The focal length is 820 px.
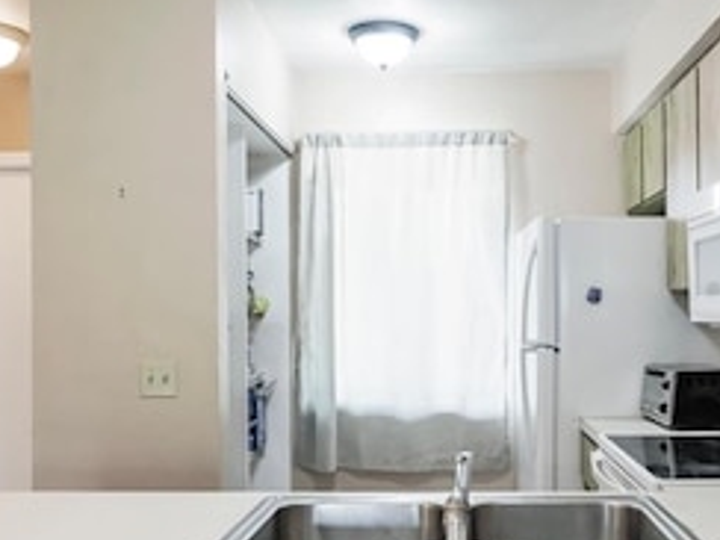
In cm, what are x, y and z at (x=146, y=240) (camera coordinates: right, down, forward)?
(-65, -9, 265)

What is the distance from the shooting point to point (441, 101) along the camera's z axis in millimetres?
4016

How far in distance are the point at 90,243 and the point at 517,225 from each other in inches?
80.0

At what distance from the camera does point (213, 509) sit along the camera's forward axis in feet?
5.28

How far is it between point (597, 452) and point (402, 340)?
60.0 inches

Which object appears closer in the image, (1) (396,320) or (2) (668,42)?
(2) (668,42)

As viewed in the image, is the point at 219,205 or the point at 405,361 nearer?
the point at 219,205

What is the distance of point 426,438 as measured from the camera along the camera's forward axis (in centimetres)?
384

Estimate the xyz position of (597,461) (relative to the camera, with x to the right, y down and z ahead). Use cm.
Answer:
(76, 61, 248)

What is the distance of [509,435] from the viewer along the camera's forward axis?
12.4ft

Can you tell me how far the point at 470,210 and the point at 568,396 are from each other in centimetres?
123

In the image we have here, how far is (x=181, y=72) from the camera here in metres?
2.67

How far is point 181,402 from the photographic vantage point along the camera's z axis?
8.57 feet

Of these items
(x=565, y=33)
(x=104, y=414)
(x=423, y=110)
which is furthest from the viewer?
(x=423, y=110)

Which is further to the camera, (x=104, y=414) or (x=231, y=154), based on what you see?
(x=231, y=154)

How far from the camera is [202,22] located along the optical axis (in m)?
2.67

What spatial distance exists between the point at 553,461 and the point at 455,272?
1.17 m

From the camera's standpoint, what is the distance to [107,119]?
2.67 metres

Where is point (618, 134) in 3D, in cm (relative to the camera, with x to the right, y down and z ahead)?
(126, -65, 387)

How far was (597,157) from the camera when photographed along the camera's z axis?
3928 millimetres

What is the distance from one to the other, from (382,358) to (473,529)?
2292 millimetres

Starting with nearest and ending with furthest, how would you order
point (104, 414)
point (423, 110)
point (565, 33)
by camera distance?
point (104, 414) → point (565, 33) → point (423, 110)

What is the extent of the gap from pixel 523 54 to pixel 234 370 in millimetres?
1935
